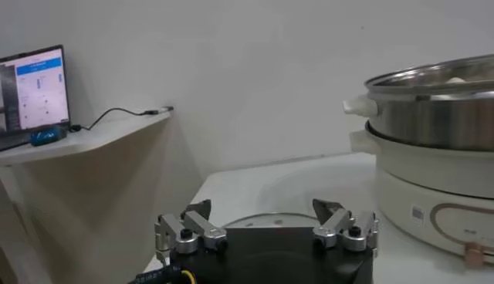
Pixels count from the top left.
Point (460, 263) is 0 mm above the table.
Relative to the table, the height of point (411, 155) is 129 mm.
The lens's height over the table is 260 mm.
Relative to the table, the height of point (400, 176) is 92 mm.
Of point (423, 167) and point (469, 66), point (423, 167) is lower.
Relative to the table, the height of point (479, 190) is 98 mm.
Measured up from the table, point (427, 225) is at 40 mm.
